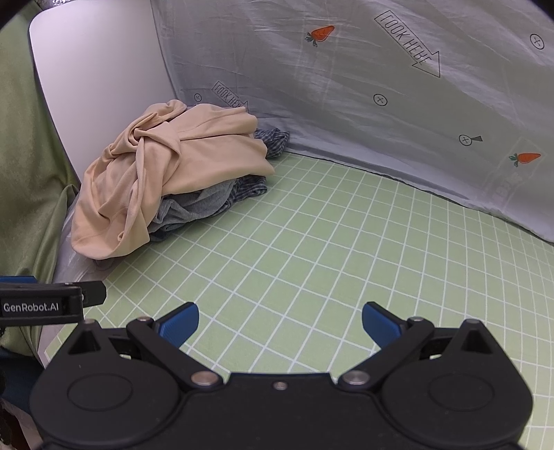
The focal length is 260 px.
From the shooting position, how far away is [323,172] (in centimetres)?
54.5

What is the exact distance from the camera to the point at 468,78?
29.0 cm

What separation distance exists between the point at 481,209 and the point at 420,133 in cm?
20.8

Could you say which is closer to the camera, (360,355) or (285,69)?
(360,355)

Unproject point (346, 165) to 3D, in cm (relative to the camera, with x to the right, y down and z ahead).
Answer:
(14.5, -17.2, 56.3)

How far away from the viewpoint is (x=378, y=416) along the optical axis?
42mm

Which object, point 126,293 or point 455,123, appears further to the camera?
point 455,123

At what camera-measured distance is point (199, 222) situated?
45.0cm

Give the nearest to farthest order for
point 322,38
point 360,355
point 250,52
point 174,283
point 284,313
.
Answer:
point 360,355, point 284,313, point 174,283, point 322,38, point 250,52

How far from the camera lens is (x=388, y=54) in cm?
35.0

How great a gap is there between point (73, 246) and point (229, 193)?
0.307 meters

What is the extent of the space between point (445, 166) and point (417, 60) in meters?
0.233

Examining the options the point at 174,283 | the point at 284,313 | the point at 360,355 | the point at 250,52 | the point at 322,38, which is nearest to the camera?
the point at 360,355

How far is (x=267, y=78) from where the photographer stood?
21.13 inches

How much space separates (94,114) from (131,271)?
0.438 metres

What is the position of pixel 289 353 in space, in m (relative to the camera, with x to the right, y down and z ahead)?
(0.008, 0.129, 0.274)

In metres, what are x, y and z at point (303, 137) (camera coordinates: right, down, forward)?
(0.051, -0.257, 0.609)

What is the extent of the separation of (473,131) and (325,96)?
32.2 cm

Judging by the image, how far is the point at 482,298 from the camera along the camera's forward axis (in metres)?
0.291

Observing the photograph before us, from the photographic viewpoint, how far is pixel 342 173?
0.541 m

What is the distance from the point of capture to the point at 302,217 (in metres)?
0.440

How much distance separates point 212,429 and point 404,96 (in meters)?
0.543

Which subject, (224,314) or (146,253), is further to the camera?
(146,253)
